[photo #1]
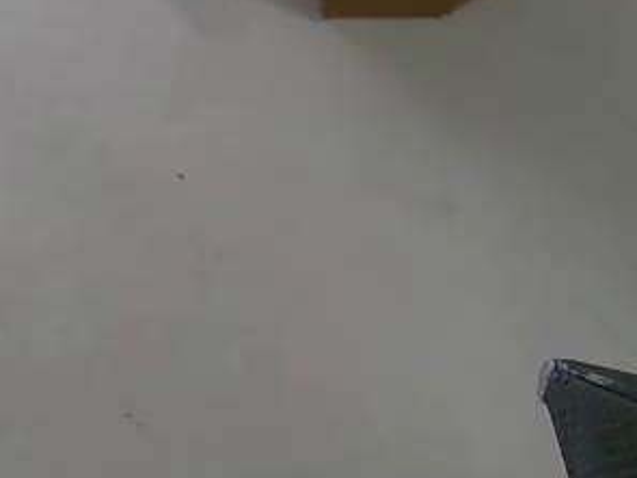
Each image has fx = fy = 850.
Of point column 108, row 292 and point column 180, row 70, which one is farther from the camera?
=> Point column 180, row 70.
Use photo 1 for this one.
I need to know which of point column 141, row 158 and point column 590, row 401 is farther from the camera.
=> Point column 141, row 158.
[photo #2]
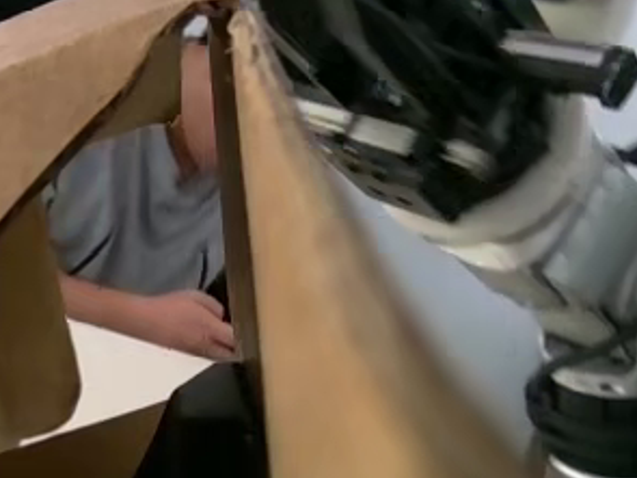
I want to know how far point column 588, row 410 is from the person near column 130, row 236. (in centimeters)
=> 86.0 centimetres.
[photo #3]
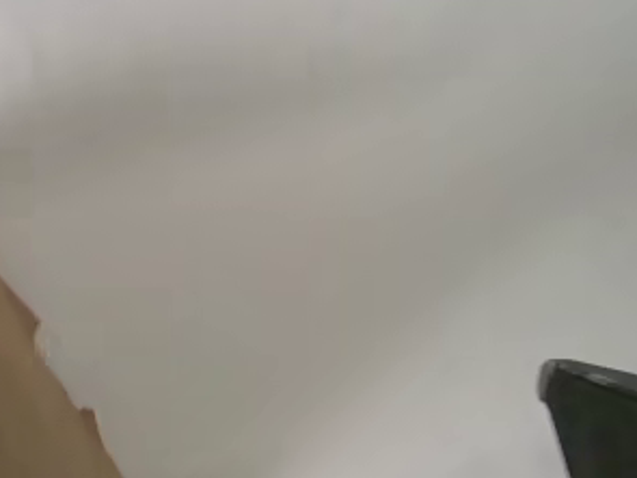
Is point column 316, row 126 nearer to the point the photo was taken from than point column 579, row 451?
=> No.
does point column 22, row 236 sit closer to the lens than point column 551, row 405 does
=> No.
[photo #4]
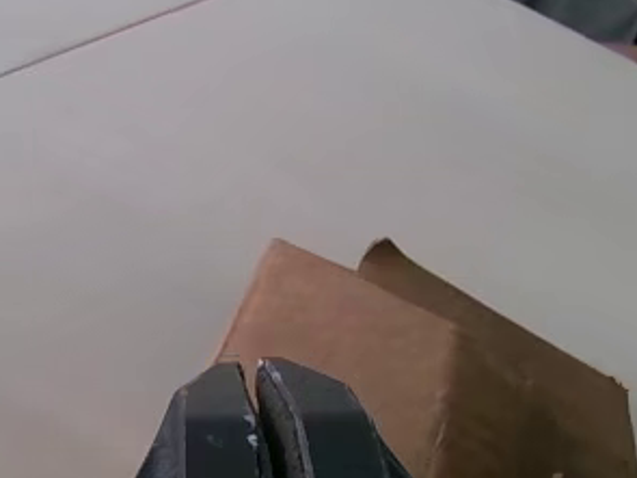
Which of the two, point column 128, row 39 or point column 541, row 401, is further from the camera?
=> Point column 128, row 39.
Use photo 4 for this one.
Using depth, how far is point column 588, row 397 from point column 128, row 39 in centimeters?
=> 26.2 centimetres.
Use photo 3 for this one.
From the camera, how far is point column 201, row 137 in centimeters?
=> 16.3 centimetres.
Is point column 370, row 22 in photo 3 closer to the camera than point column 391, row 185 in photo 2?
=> Yes.
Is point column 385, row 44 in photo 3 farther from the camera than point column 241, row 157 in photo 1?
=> No.
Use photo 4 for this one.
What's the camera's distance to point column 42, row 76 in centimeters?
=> 30.1 centimetres.
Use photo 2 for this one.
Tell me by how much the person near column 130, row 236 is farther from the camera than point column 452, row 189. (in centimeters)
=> 87.1 centimetres.
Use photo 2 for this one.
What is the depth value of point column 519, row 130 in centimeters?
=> 26.0 centimetres.
